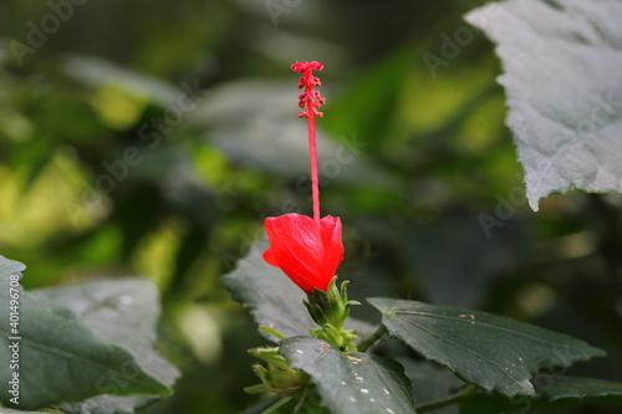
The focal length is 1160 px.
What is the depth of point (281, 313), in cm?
31.8
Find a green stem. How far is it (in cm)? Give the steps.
Position in the image: (445, 400)
Edge pixels: (417, 410), (477, 388)
Size in pixels = √((477 − 417)² + (410 − 388)²) = 64 px
True size ≈ 1.7 cm
Depth = focal length × true size ÷ size in pixels = 1160 × 1.7 ÷ 64 = 30.8 cm
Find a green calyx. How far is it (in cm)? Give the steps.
Position in the image: (332, 315)
Edge pixels: (331, 280), (342, 351)
Size in pixels = √((342 − 331)² + (351 − 280)²) = 72 px
True size ≈ 1.9 cm
Depth = focal length × true size ÷ size in pixels = 1160 × 1.9 ÷ 72 = 30.6 cm
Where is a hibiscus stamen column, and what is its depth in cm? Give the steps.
Position in the image: (310, 113)
Edge pixels: (307, 62), (317, 224)
Size in pixels = √((317 − 307)² + (224 − 62)²) = 162 px
True size ≈ 4.6 cm
Depth = focal length × true size ÷ size in pixels = 1160 × 4.6 ÷ 162 = 32.9 cm
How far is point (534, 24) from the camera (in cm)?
36.0
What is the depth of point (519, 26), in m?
0.356
